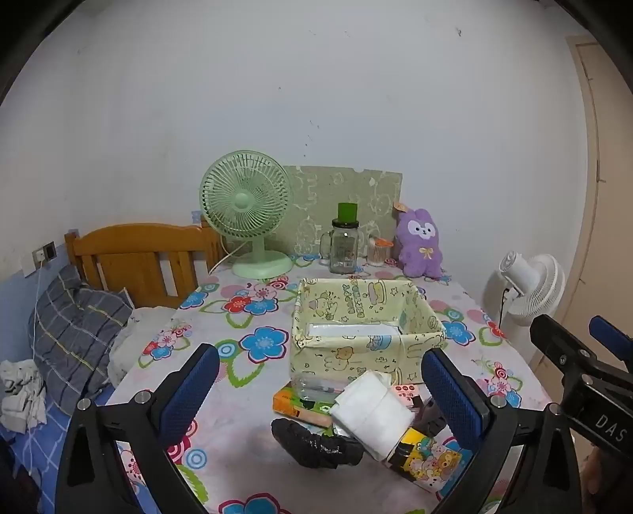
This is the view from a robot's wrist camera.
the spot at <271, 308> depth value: 49.6 centimetres
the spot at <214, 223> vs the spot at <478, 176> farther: the spot at <478, 176>
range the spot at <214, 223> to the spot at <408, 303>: 46.0 centimetres
